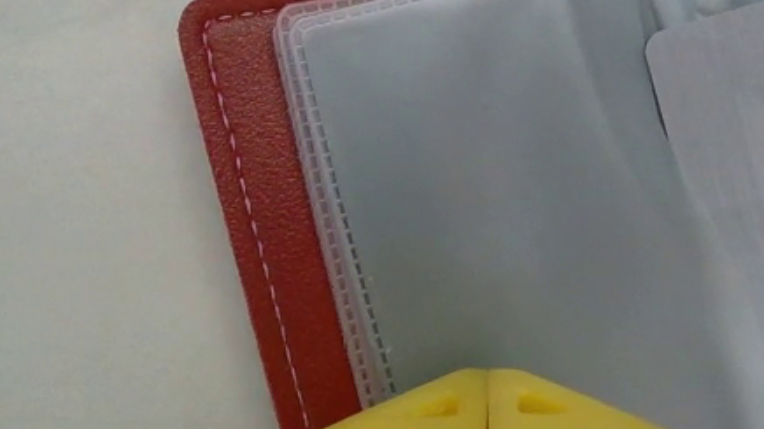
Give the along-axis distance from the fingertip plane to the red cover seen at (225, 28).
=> ~2.9 centimetres
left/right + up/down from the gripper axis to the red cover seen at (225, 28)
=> Left by 3.9 centimetres, up by 4.4 centimetres
